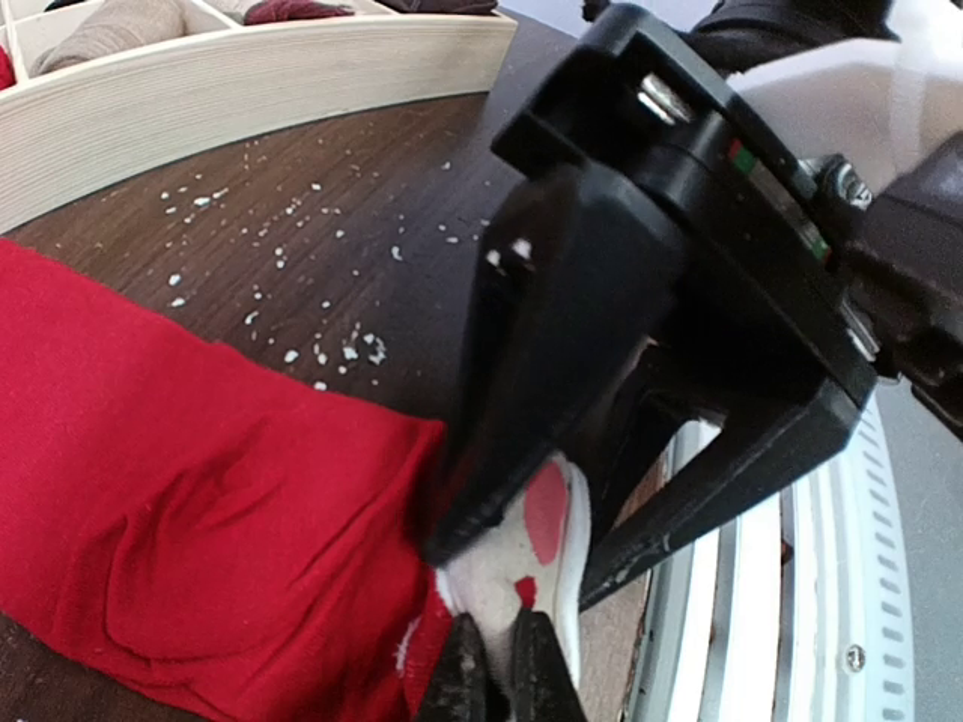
<question>Which way should you move, and how far in each direction, so you point directly at the red fabric seen at [205, 545]? No need to be exact.</question>
<answer>Left by 6 centimeters, up by 2 centimeters.</answer>
<question>what is distance of the red fabric seen at [205, 545] to the camera
No need to be exact.</question>
<answer>~9 centimeters.</answer>
